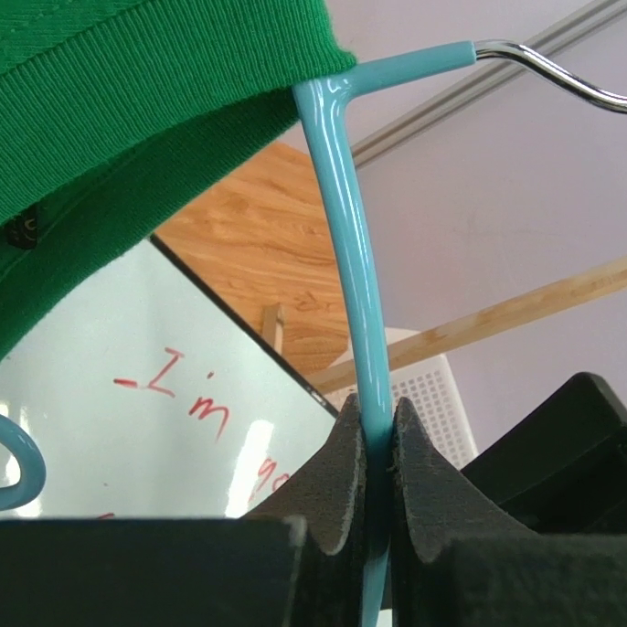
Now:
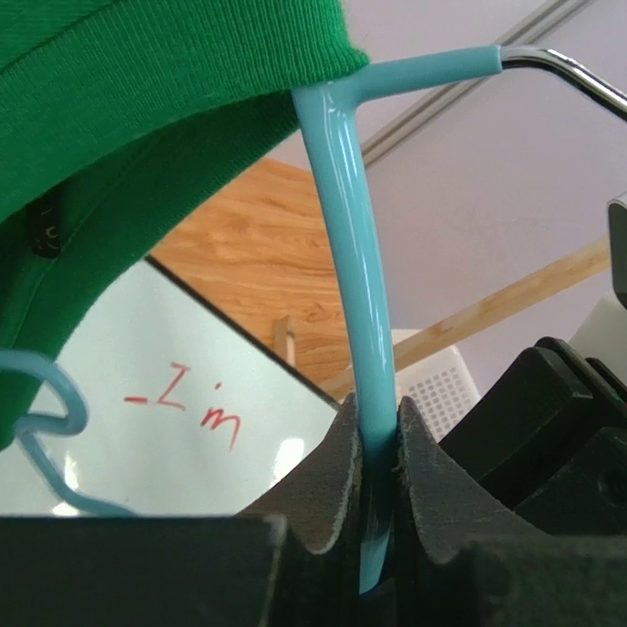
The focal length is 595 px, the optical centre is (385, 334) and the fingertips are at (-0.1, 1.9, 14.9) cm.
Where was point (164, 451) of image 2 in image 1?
[150, 438]
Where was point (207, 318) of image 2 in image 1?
[201, 300]
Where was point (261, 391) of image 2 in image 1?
[252, 382]
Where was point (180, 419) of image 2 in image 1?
[168, 407]
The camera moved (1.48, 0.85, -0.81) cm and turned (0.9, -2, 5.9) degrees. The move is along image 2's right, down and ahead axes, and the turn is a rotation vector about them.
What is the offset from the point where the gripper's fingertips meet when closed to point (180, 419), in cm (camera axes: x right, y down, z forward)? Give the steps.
Match in image 1: (168, 407)
Lens distortion: small
Corrected for the turn = (168, 407) rotated by (-0.9, 2, -5.9) degrees = (200, 436)
Disparity in x = 200 - 180 = 20 px
Pixels from centre = 200 - 385 = -185 px
Depth = (focal length * move right - pixels from centre * move ahead) / disparity = (595 * 1.48 - (-185) * (-0.81)) / 20 = (880.6 - 149.85) / 20 = 730.75 / 20 = 36.5 cm
Right of the camera = (x - centre x) * depth / focal length = (180 - 385) * 36.5 / 595 = -12.6 cm
Down from the camera = (y - centre y) * depth / focal length = (419 - 334) * 36.5 / 595 = 5.2 cm
From the fingertips = (right, down, depth) - fingertips = (-12.6, 5.2, 36.5) - (-0.1, 1.9, 14.9) = (-12.5, 3.3, 21.6) cm
Is that point where the fingertips would close? no
